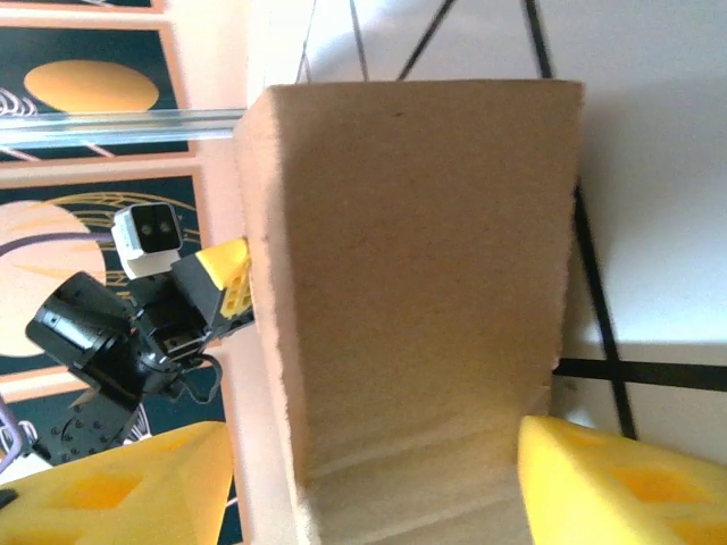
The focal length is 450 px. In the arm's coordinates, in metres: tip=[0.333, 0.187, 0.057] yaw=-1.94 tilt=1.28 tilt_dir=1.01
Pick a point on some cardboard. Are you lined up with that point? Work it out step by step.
Cardboard: pixel (407, 207)
Where the gripper would land if lowered straight down: (552, 404)
Error right in the image ≈ 0.012 m (measured in the arm's xy plane; from this camera angle, the point appears left of the landing spot)
Error up in the image ≈ 0.051 m
Image right, in the arm's axes = (cos(yaw), sin(yaw)) = (cos(-1.94), sin(-1.94)) = (-0.361, -0.933)
Image up, in the arm's axes = (-sin(yaw), cos(yaw)) = (0.933, -0.361)
Move = error right × image right + error up × image up = 0.012 × (-0.361, -0.933) + 0.051 × (0.933, -0.361) = (0.043, -0.030) m
Target = tip + move = (0.333, 0.187) + (0.043, -0.030) = (0.376, 0.157) m
Length of the move = √(0.043² + (-0.030)²) = 0.052 m
Lined up (within 0.02 m)? 0.052 ≥ 0.02, so no
